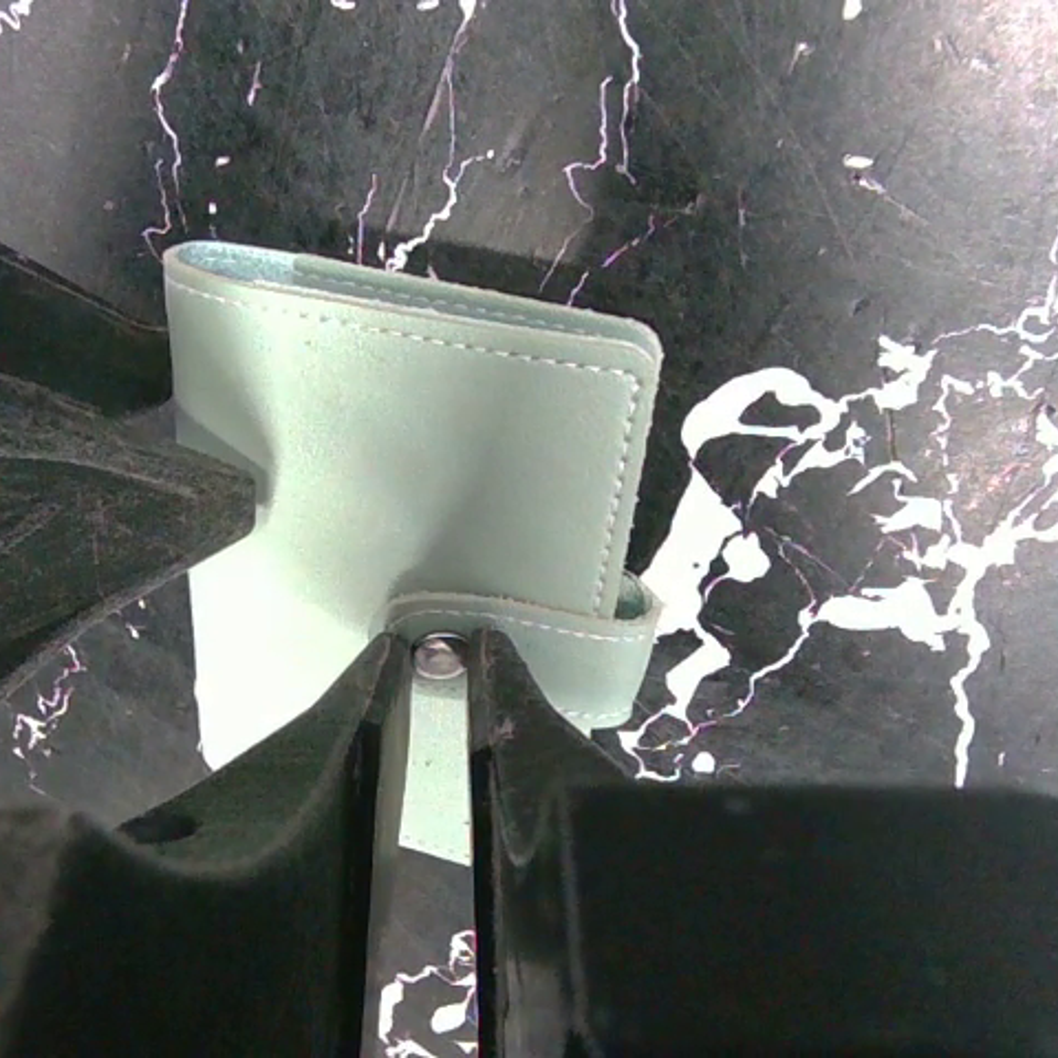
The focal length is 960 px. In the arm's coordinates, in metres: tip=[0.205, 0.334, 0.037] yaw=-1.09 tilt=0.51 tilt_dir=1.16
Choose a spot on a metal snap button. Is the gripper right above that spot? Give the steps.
Metal snap button: at (441, 653)
Going straight down, the gripper lands at: (442, 639)
Error right in the image ≈ 0.000 m
Error up in the image ≈ -0.002 m
Image right, in the arm's axes = (cos(yaw), sin(yaw)) = (cos(-1.09), sin(-1.09)) = (0.462, -0.887)
Image up, in the arm's axes = (-sin(yaw), cos(yaw)) = (0.887, 0.462)
Move = error right × image right + error up × image up = 0.000 × (0.462, -0.887) + (-0.002) × (0.887, 0.462) = (-0.002, -0.001) m
New position = tip + move = (0.205, 0.334) + (-0.002, -0.001) = (0.203, 0.333) m
Length of the move = √((-0.002)² + (-0.001)²) = 0.002 m
Lined up (within 0.02 m)? 0.002 < 0.02, so yes
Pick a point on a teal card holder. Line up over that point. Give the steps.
Teal card holder: at (408, 472)
Going straight down, the gripper lands at: (442, 639)
Error right in the image ≈ -0.006 m
Error up in the image ≈ 0.028 m
Image right, in the arm's axes = (cos(yaw), sin(yaw)) = (cos(-1.09), sin(-1.09)) = (0.462, -0.887)
Image up, in the arm's axes = (-sin(yaw), cos(yaw)) = (0.887, 0.462)
Move = error right × image right + error up × image up = -0.006 × (0.462, -0.887) + 0.028 × (0.887, 0.462) = (0.022, 0.018) m
New position = tip + move = (0.205, 0.334) + (0.022, 0.018) = (0.227, 0.352) m
Length of the move = √(0.022² + 0.018²) = 0.028 m
Lined up already (within 0.02 m)? 0.028 ≥ 0.02, so no
